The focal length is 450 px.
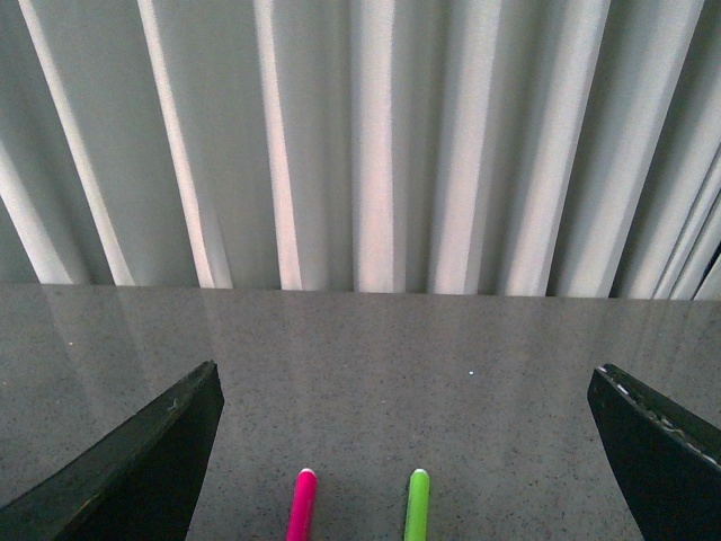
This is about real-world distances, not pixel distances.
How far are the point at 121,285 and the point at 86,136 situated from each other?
0.233 meters

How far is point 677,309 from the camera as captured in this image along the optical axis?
0.625m

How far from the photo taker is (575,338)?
22.45 inches

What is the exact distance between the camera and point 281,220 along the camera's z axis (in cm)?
61.8

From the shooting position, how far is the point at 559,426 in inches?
17.27

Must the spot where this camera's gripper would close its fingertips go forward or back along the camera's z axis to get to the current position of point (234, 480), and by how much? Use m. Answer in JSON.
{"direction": "forward", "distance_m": 0.288}

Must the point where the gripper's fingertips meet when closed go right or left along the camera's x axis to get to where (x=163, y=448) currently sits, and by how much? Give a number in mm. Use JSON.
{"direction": "left", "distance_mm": 42}

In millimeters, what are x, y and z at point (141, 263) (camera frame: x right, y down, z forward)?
(-334, -19, 680)

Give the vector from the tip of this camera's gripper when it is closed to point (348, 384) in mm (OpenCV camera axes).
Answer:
(-21, 98, 395)

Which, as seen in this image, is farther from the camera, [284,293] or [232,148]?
[284,293]

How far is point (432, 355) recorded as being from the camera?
0.539 metres

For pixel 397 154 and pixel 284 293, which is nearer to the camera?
pixel 397 154

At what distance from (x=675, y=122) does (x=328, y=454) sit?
55.4cm

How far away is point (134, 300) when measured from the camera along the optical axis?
0.656 metres

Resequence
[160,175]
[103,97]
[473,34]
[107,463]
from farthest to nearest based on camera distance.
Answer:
1. [160,175]
2. [103,97]
3. [473,34]
4. [107,463]

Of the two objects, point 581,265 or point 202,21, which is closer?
point 202,21

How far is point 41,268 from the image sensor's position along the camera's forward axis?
69.7cm

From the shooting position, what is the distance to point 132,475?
6.9 cm

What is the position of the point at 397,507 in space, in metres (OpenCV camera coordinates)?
(0.030, 0.189, 0.364)

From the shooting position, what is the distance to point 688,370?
1.692ft

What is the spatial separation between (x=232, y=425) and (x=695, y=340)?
56.9 centimetres

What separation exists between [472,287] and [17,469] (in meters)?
0.566

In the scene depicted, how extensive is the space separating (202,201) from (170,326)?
0.173 metres

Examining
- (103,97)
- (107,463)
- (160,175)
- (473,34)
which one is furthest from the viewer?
(160,175)

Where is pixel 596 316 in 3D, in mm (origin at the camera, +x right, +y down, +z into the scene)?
(325, 55, 615)

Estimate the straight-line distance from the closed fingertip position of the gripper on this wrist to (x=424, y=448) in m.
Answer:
0.350

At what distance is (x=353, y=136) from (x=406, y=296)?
0.790ft
